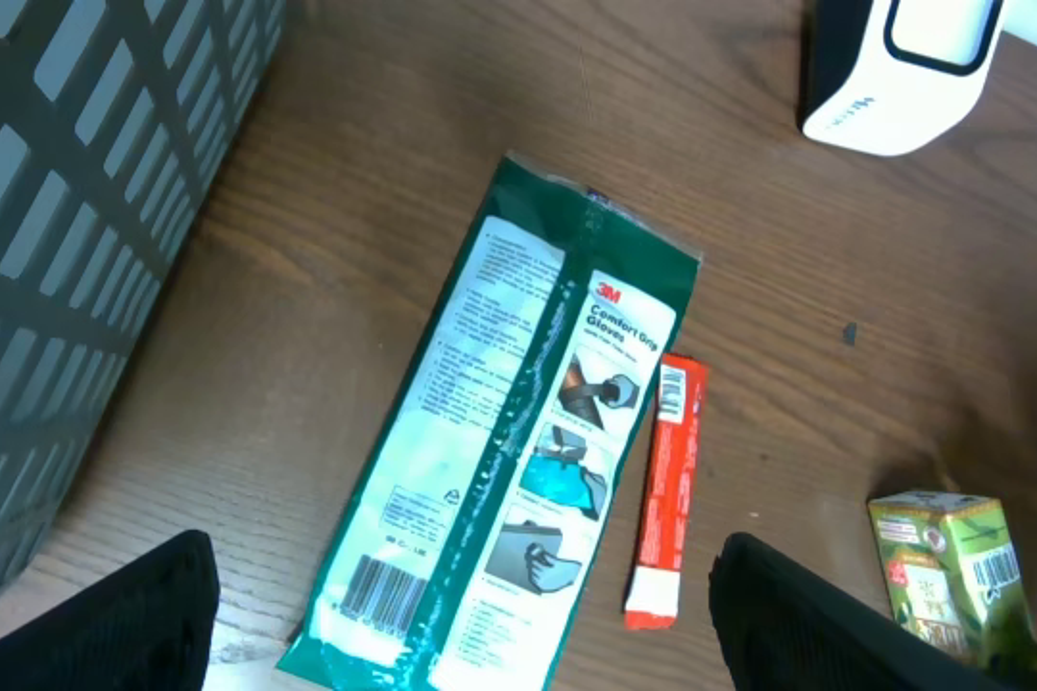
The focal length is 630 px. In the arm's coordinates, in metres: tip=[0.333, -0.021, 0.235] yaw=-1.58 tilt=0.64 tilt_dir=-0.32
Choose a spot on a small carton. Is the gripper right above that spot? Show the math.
Small carton: at (940, 530)
Where the gripper would land: (353, 477)
Offset right in the image ≈ 0.321 m
Offset up in the image ≈ -0.028 m
Image right, in the arm's axes = (cos(yaw), sin(yaw)) = (cos(-1.58), sin(-1.58)) = (-0.009, -1.000)
Image up, in the arm's axes = (-sin(yaw), cos(yaw)) = (1.000, -0.009)
Move = offset right × image right + offset up × image up = 0.321 × (-0.009, -1.000) + (-0.028) × (1.000, -0.009) = (-0.031, -0.321) m
Goal = tip + move = (0.333, -0.021) + (-0.031, -0.321) = (0.302, -0.342) m
Distance to move = √((-0.031)² + (-0.321)²) = 0.322 m
Lined up (within 0.02 m)? 0.322 ≥ 0.02, so no
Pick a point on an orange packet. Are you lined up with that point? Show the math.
Orange packet: at (682, 373)
Where the gripper would land: (353, 477)
Offset right in the image ≈ 0.191 m
Offset up in the image ≈ 0.061 m
Image right, in the arm's axes = (cos(yaw), sin(yaw)) = (cos(-1.58), sin(-1.58)) = (-0.009, -1.000)
Image up, in the arm's axes = (-sin(yaw), cos(yaw)) = (1.000, -0.009)
Move = offset right × image right + offset up × image up = 0.191 × (-0.009, -1.000) + 0.061 × (1.000, -0.009) = (0.059, -0.192) m
Goal = tip + move = (0.333, -0.021) + (0.059, -0.192) = (0.392, -0.213) m
Distance to move = √(0.059² + (-0.192)²) = 0.201 m
Lined up (within 0.02 m)? 0.201 ≥ 0.02, so no
